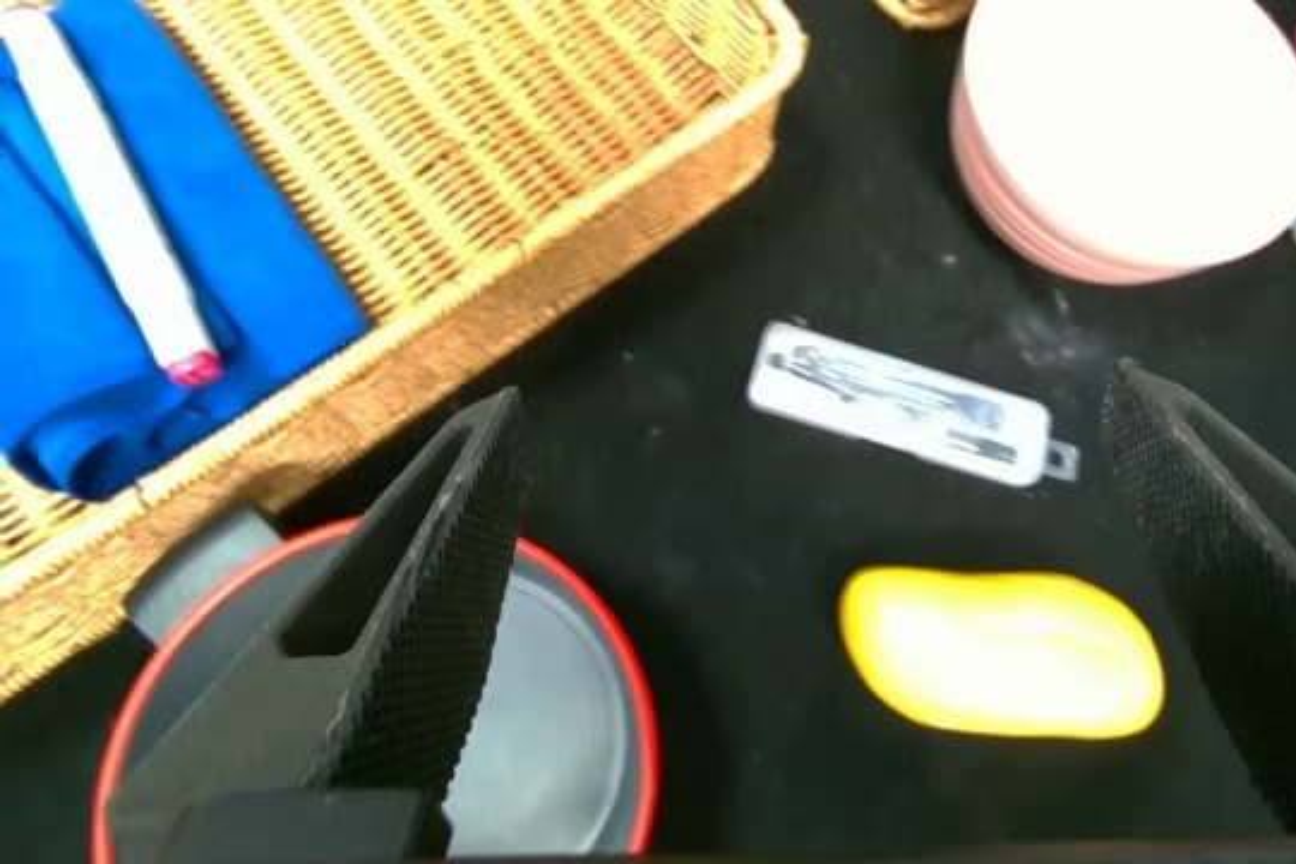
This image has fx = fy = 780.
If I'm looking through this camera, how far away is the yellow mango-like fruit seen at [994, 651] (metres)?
0.267 metres.

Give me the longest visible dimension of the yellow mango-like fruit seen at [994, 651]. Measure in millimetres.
112 millimetres.

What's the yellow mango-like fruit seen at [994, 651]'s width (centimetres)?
5.5 centimetres.

